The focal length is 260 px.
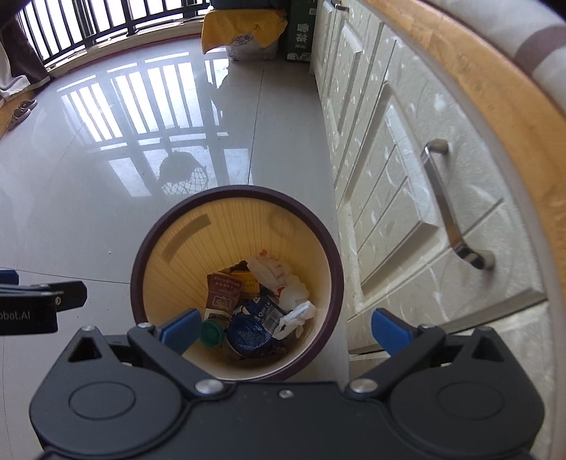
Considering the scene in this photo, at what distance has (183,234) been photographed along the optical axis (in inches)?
13.54

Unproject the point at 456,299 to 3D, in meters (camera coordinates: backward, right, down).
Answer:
(-0.158, 0.119, 0.038)

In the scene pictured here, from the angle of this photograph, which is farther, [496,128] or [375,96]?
[375,96]

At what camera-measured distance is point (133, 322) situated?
49.0 cm

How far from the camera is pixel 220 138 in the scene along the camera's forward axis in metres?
0.738

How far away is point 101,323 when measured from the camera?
478 mm

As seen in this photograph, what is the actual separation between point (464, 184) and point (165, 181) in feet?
2.308

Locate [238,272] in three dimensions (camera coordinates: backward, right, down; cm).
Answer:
(-45.9, -9.0, 4.7)

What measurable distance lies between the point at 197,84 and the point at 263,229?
88.1 centimetres

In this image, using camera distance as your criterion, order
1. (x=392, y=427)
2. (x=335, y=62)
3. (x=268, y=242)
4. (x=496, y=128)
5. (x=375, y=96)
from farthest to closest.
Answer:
1. (x=335, y=62)
2. (x=268, y=242)
3. (x=375, y=96)
4. (x=496, y=128)
5. (x=392, y=427)

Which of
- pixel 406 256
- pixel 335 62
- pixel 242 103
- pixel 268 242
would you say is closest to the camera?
pixel 406 256

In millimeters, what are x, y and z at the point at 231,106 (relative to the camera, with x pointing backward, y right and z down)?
(-815, -202, -487)

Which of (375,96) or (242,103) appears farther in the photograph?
(242,103)

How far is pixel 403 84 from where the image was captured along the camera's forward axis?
0.715 feet

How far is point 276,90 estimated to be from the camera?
86.8 cm

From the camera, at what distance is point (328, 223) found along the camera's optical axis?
615mm

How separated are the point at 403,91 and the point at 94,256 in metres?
0.729

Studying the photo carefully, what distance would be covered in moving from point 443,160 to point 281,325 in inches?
12.51

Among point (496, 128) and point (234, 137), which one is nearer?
point (496, 128)

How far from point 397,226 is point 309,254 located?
5.18 inches

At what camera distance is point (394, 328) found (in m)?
0.103

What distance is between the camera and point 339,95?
49.7 centimetres

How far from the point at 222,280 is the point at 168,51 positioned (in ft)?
4.825
